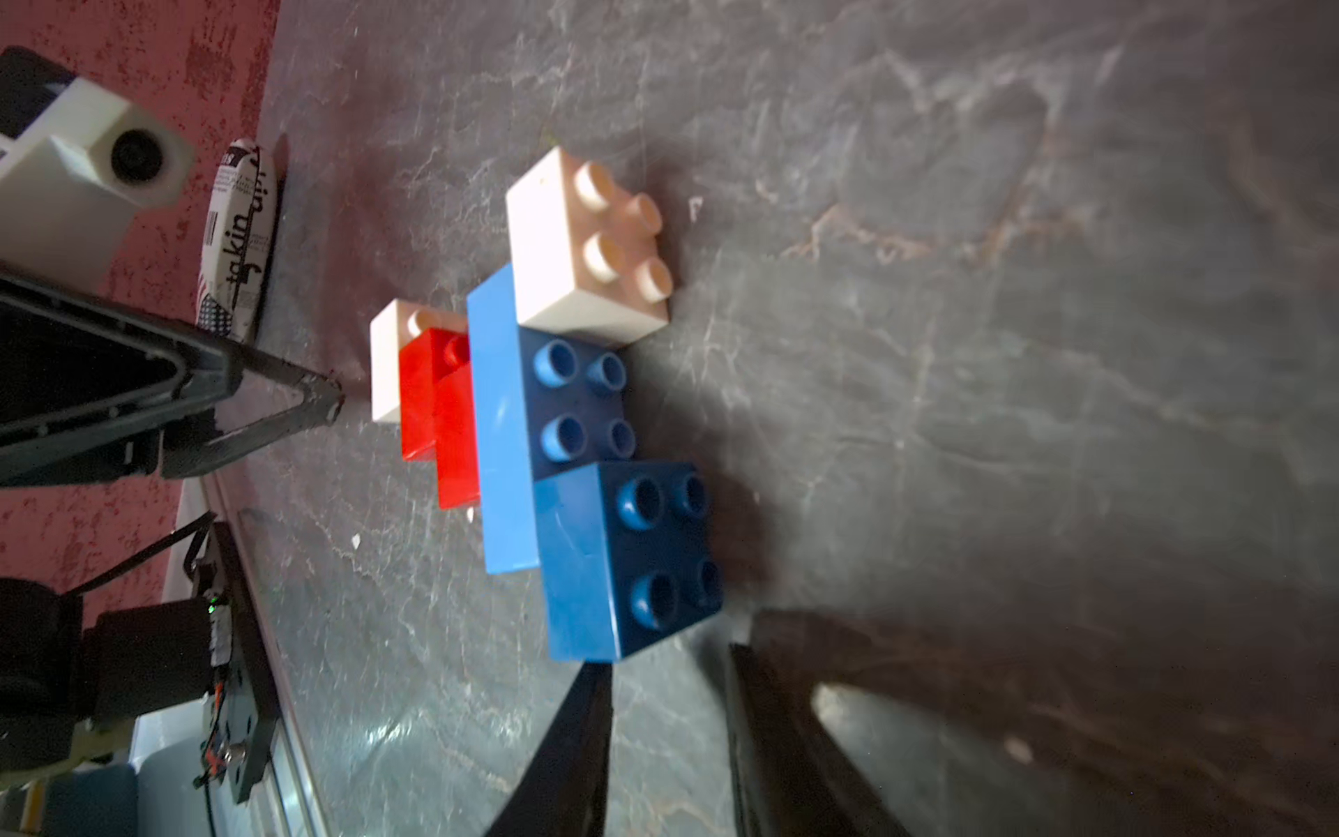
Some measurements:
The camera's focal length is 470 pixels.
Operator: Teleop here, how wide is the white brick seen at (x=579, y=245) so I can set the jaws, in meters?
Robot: About 0.035 meters.
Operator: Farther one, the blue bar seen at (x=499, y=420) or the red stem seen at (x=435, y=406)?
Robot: The farther one is the red stem.
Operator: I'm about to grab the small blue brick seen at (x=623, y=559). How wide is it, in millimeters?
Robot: I'd estimate 34 millimeters.
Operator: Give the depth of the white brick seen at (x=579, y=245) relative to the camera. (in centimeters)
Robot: 9.8 centimeters from the camera.
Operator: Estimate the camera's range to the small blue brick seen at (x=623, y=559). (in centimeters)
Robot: Approximately 8.5 centimeters.
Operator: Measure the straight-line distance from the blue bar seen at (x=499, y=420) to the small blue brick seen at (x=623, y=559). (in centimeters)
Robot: It's about 4.2 centimeters.
